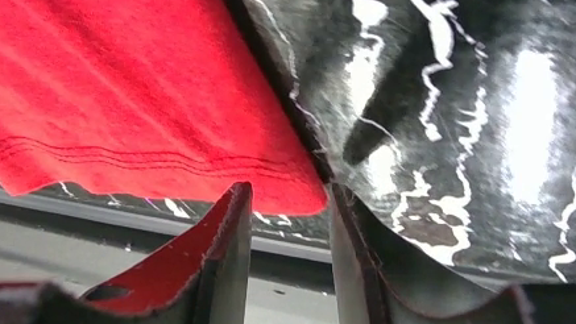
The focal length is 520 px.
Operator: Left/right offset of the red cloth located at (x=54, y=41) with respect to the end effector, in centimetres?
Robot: Left: 6.5 centimetres.
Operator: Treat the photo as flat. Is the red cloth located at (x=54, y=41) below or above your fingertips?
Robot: Above.
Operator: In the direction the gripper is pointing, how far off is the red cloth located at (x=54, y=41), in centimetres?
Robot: 2.9 centimetres.
